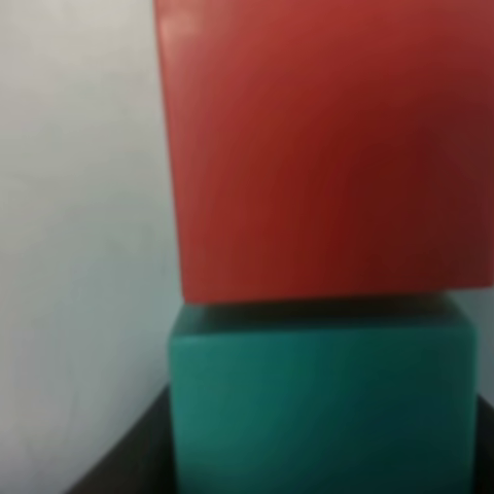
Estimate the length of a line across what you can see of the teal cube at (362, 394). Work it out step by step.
Real span ≈ 4.6 cm
Edge pixels: (170, 394), (475, 394)
Span in pixels = 475 - 170 = 305 px
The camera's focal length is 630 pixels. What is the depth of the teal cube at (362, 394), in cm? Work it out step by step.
Depth = focal length * real span / span in pixels = 630 * 4.6 / 305 = 9.5 cm
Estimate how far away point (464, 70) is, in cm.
8.4
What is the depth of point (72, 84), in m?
0.11
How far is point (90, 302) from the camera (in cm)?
12.1
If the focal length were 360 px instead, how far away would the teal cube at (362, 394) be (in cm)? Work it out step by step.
Depth = focal length * real span / span in pixels = 360 * 4.6 / 305 = 5.4 cm
